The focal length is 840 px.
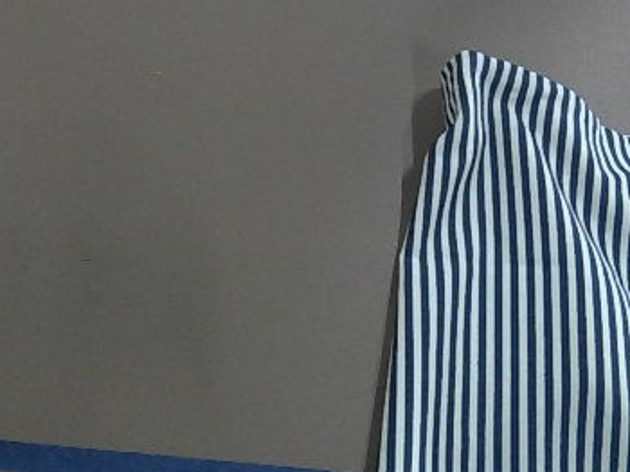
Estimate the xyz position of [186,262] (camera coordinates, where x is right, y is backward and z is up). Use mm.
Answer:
(-49, -319, -10)

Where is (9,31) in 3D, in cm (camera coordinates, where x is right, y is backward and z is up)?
(-12.2, -33.9, 8.2)

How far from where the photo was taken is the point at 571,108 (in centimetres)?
35.6

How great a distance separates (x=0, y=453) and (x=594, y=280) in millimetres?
229

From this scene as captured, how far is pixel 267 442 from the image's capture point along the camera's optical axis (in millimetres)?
301

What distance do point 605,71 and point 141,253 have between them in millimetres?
223

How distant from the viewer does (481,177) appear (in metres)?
0.34

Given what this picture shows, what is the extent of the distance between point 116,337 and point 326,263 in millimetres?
84

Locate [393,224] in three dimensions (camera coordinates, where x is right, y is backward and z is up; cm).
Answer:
(3.2, -33.8, 0.5)

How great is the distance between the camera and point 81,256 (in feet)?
1.03

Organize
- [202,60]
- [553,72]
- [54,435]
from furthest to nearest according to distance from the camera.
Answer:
[553,72]
[202,60]
[54,435]

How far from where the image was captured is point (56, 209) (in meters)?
0.32

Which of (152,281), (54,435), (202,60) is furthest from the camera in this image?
(202,60)

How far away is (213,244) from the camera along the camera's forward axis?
32.3cm

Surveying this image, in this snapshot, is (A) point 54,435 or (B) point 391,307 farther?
(B) point 391,307

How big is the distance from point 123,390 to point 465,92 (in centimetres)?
18.2

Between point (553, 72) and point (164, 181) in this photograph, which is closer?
point (164, 181)

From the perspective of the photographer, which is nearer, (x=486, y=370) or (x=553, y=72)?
(x=486, y=370)

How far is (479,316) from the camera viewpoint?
32.3 cm

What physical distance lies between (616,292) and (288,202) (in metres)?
0.14

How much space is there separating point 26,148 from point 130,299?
2.85 inches

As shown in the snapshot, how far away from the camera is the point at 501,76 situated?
13.99 inches

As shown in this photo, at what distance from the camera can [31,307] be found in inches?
11.99
